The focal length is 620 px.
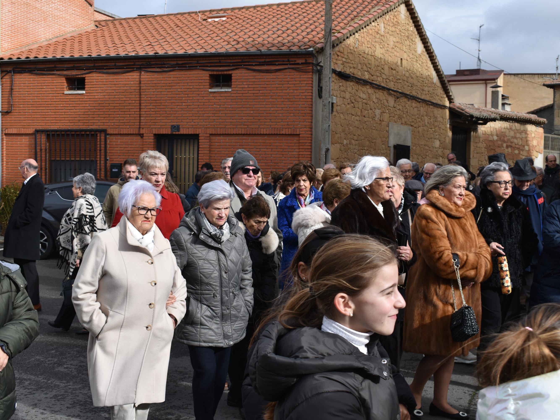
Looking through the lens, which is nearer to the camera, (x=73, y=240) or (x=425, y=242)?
(x=425, y=242)

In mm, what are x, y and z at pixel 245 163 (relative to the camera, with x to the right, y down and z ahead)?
(-319, -430, 5727)

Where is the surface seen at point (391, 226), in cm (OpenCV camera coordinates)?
(82, 12, 454)

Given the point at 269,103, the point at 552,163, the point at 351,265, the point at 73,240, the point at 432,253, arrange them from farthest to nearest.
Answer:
the point at 269,103, the point at 552,163, the point at 73,240, the point at 432,253, the point at 351,265

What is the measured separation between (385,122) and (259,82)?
16.0 ft

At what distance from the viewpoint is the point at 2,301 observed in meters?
3.16

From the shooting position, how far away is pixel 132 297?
374cm

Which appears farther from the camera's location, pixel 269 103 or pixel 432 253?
pixel 269 103

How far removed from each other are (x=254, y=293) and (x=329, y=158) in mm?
10722

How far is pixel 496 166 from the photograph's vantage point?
18.6ft

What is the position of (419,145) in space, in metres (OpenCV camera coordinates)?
(4.93, -2.27, 21.86)

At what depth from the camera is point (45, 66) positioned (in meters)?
18.4

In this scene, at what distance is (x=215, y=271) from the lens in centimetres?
422

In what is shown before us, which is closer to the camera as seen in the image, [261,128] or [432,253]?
[432,253]

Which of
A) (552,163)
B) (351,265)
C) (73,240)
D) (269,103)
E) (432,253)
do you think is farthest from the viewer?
(269,103)

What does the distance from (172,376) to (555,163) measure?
10.7 metres

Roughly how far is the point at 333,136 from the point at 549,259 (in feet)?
37.6

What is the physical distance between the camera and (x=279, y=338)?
203cm

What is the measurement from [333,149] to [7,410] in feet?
45.3

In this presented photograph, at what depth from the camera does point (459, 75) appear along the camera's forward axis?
1427 inches

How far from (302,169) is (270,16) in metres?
13.9

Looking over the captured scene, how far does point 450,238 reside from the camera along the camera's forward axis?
4578mm

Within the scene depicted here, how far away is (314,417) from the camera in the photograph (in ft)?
5.69
